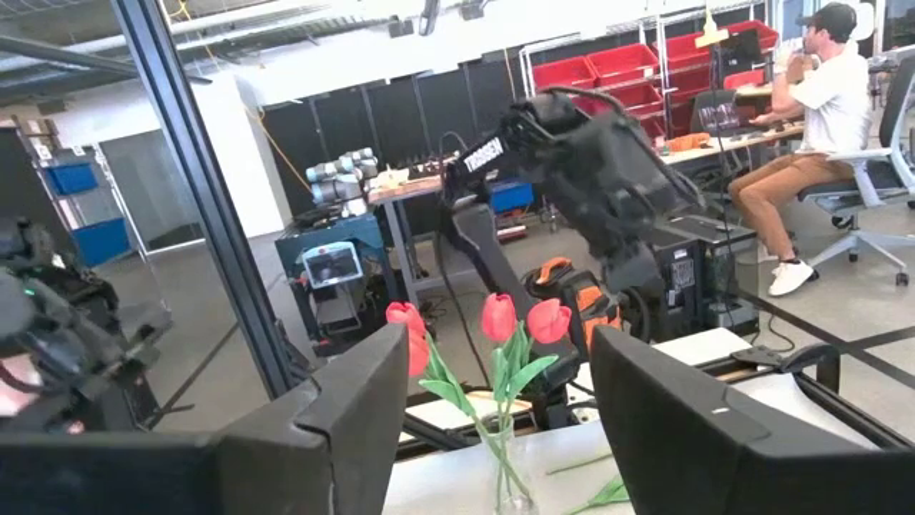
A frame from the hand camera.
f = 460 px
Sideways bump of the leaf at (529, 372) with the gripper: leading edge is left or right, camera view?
Right.
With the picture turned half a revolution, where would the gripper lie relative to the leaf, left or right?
Right.
